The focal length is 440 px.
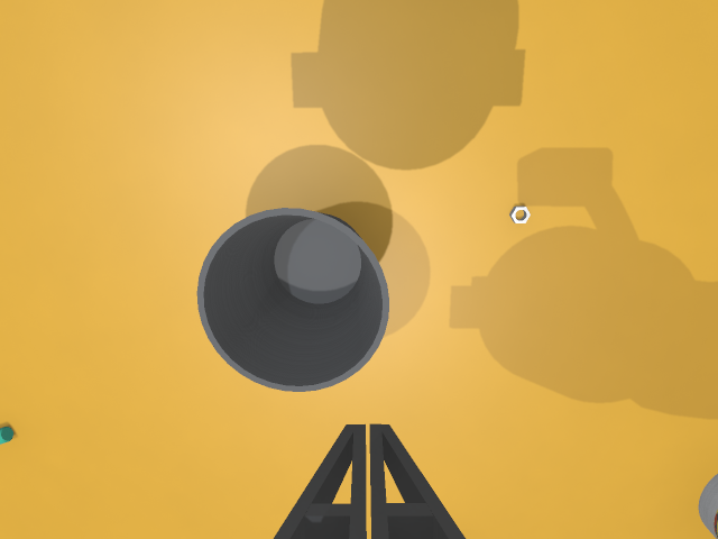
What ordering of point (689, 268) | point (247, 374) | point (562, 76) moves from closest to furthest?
point (247, 374)
point (562, 76)
point (689, 268)

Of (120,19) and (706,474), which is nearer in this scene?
(120,19)

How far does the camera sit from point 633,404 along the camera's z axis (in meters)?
0.291

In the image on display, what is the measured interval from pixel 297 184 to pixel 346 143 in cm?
3.8

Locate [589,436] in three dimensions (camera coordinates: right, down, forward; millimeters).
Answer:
(156, 113, 298)

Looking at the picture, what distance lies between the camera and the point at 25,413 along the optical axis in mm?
315

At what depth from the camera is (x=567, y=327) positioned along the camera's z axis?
0.279 meters

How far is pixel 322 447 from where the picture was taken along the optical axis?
12.22 inches

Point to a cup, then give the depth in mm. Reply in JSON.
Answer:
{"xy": [293, 299], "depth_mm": 275}

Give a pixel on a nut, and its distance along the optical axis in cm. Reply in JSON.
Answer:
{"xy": [525, 215], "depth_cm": 26.0}

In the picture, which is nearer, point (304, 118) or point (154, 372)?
point (304, 118)

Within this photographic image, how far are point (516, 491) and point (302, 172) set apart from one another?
264 mm

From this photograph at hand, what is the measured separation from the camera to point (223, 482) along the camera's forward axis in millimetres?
322

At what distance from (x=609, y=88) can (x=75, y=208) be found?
0.323 meters

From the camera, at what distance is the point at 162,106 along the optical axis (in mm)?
257

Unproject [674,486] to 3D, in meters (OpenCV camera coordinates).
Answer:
(0.218, 0.150, 0.305)

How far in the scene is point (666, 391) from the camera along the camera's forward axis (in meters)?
0.287

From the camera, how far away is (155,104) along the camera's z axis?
0.258 meters

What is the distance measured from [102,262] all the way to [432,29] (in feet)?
0.802
